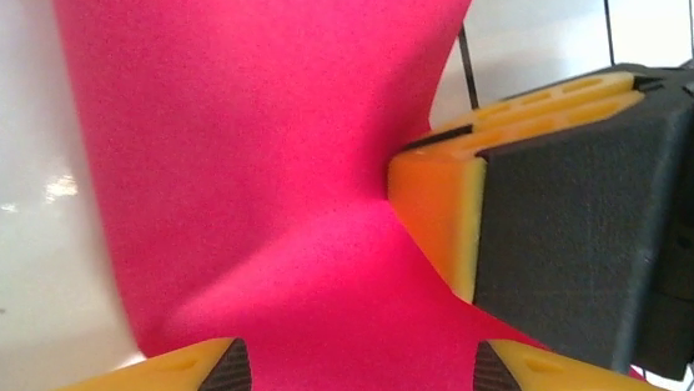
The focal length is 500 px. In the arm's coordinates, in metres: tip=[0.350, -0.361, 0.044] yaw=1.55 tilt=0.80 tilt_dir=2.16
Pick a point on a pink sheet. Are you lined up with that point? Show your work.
Pink sheet: at (259, 28)
Spot straight below the gripper: (277, 320)
Error right in the image ≈ -0.005 m
Error up in the image ≈ 0.068 m
Image right, in the arm's axes = (cos(yaw), sin(yaw)) = (cos(1.55), sin(1.55)) = (0.021, 1.000)
Image up, in the arm's axes = (-sin(yaw), cos(yaw)) = (-1.000, 0.021)
Move = error right * image right + error up * image up = -0.005 * (0.021, 1.000) + 0.068 * (-1.000, 0.021) = (-0.068, -0.004) m
New position = tip + move = (0.350, -0.361) + (-0.068, -0.004) = (0.282, -0.365) m
Length of the move = sqrt((-0.068)^2 + (-0.004)^2) = 0.068 m
Lined up (within 0.02 m)? 0.068 >= 0.02, so no
